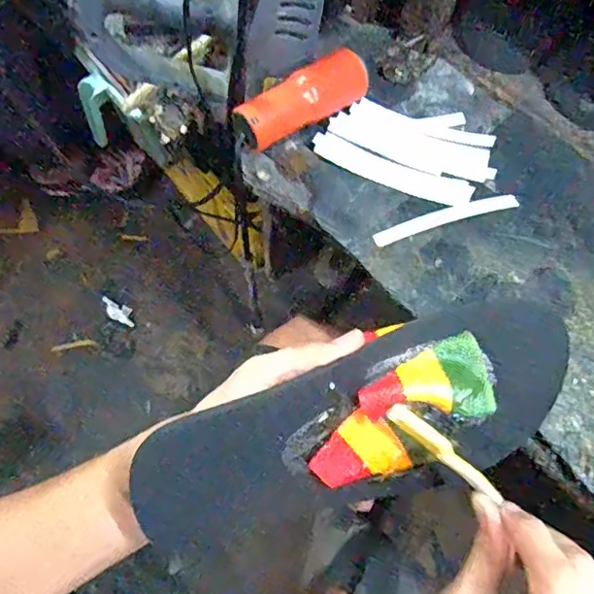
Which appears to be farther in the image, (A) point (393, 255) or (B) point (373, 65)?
(B) point (373, 65)

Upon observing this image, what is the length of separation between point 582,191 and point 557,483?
0.253 meters

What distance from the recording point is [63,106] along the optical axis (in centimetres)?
64.8

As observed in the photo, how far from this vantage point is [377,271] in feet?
1.469

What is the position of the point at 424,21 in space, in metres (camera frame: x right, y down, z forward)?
(0.127, -0.273, 0.538)

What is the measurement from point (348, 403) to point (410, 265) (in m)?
0.166

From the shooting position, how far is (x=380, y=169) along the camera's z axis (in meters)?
0.486

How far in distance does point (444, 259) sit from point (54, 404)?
834mm

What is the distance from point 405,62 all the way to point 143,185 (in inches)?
16.39

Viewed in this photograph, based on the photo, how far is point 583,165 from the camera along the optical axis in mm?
487

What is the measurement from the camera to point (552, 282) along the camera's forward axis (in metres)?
0.443

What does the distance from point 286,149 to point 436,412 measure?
0.879ft

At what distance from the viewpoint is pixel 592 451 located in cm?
39.2

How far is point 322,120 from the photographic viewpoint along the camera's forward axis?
19.11 inches

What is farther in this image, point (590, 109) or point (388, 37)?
point (388, 37)

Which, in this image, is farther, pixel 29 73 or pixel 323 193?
pixel 29 73

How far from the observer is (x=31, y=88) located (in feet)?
2.019

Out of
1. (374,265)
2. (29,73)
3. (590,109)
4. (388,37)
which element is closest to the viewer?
(374,265)

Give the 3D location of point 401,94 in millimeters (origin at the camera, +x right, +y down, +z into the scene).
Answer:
(103, -199, 533)

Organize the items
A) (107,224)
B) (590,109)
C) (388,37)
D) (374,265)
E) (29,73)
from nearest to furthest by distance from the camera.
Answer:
1. (374,265)
2. (590,109)
3. (388,37)
4. (29,73)
5. (107,224)

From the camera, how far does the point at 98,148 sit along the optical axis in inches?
27.51

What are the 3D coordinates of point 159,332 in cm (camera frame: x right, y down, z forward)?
(-25.5, 6.6, 100.4)

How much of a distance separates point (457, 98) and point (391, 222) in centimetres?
16.4
